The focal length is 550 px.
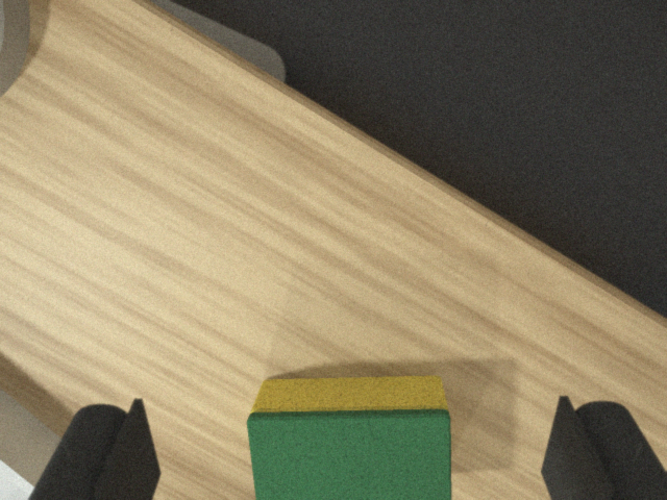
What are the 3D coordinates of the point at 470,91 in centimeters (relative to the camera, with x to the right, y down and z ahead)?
(21.9, -25.4, 88.3)

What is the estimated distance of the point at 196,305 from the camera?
26.4cm

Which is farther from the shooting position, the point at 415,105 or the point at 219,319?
the point at 415,105

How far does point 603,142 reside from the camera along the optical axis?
889 mm

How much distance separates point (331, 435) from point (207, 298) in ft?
0.282

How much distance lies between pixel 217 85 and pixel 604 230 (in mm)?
857

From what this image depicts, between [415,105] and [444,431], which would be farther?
[415,105]

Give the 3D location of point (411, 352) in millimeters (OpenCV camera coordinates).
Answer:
(37, 49, 263)

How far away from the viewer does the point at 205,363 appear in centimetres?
27.2

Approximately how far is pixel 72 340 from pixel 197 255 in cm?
8.0

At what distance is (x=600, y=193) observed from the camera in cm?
91.1

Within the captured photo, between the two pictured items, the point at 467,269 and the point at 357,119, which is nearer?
the point at 467,269

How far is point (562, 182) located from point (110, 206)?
2.686 ft

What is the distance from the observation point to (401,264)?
251 mm

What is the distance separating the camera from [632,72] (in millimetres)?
858

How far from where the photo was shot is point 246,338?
26.7 centimetres

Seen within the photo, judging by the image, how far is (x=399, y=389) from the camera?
253mm
